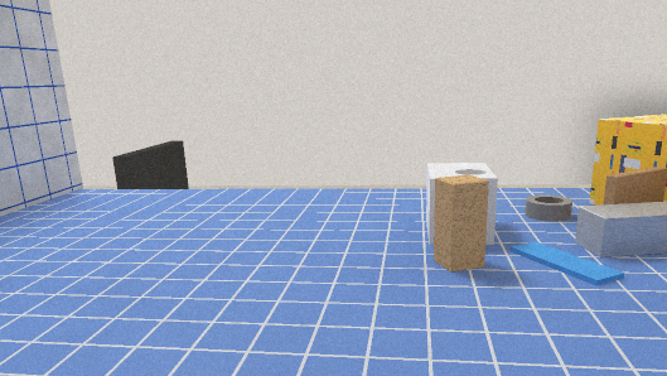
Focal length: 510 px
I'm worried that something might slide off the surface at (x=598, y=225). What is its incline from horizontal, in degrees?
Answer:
89
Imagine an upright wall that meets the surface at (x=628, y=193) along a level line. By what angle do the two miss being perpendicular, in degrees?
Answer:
90
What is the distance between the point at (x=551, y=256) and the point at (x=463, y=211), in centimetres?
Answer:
10
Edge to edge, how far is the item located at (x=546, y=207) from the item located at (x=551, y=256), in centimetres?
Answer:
10
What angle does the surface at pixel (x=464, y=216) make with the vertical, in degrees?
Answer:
0
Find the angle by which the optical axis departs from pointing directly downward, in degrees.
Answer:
78
